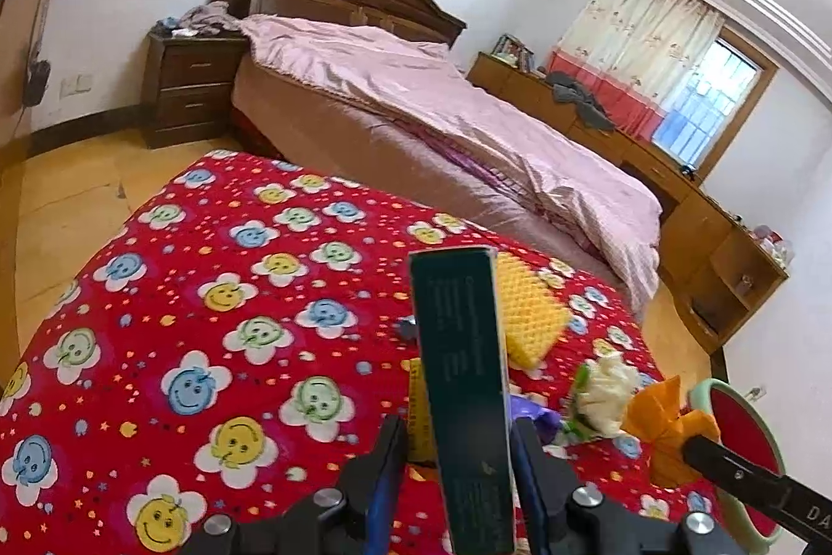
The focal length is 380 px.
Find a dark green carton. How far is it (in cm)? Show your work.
Position in the image: (465, 390)
Edge pixels: (429, 409), (508, 400)
Apparent size = √((508 − 429)² + (409 − 400)²) = 80 px
Actual size ≈ 1.9 cm
Depth = focal length × actual size / apparent size = 380 × 1.9 / 80 = 9.0 cm
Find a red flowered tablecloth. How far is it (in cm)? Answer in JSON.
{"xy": [191, 353], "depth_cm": 17.4}
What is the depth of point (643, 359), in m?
0.406
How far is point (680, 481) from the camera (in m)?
0.184
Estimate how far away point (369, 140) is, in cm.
100.8
